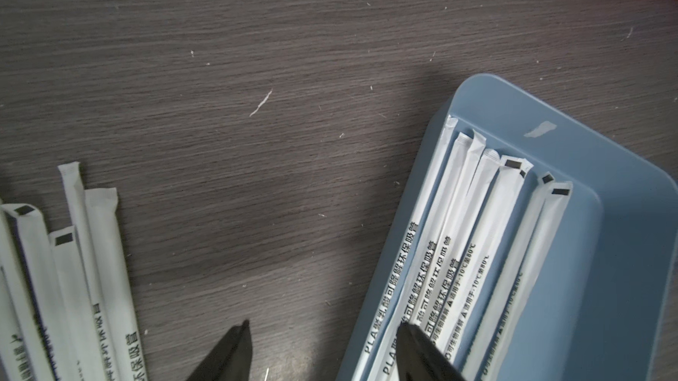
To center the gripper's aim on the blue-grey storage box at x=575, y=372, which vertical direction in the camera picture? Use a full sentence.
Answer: For the fingers to point right at the blue-grey storage box, the wrist-cam view says move down.
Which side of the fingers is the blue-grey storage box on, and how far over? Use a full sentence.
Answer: Centering the tool tip on the blue-grey storage box calls for a sideways translation of 19.4 centimeters right.
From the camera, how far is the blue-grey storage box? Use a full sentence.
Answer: By my estimate, the blue-grey storage box is 19.1 centimeters from the camera.
